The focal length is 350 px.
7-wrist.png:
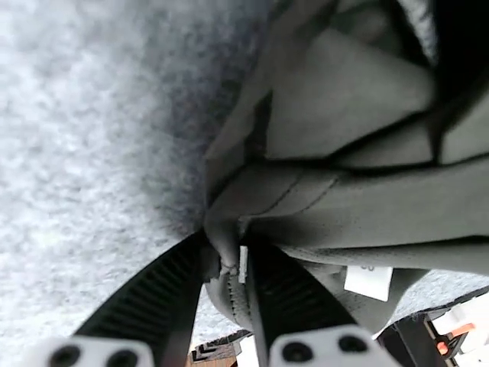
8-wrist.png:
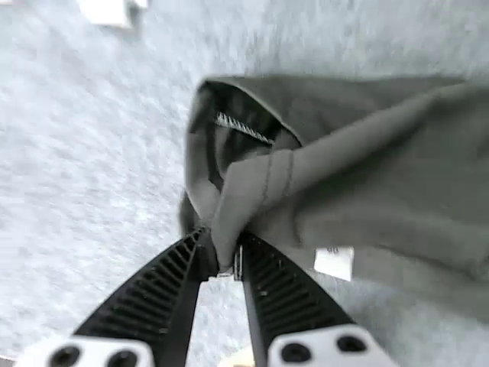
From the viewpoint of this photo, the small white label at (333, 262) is 0.207 m away.
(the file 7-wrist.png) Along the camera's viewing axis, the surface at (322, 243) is 0.112 m out.
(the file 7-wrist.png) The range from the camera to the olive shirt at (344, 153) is 0.088 m.
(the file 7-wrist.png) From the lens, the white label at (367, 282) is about 0.151 m away.
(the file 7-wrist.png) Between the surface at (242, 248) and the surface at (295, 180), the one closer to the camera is the surface at (295, 180).
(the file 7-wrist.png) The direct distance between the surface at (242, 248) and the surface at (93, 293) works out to 0.060 m.
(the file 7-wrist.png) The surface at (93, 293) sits 0.129 m from the camera.
